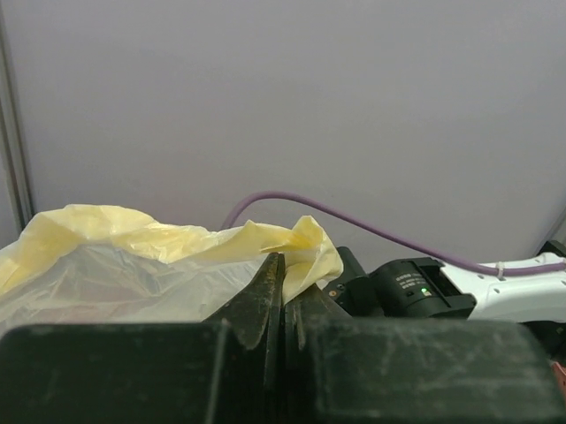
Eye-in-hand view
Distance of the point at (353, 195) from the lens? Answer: 707 millimetres or so.
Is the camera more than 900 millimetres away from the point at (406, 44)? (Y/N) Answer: N
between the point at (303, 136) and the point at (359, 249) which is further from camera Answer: My answer is the point at (359, 249).
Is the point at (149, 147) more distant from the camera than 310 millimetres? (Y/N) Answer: Y
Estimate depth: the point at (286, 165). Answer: Close to 688 millimetres.
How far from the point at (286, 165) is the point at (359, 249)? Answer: Roughly 230 millimetres in a straight line.
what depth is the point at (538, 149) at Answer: 630 millimetres, roughly.
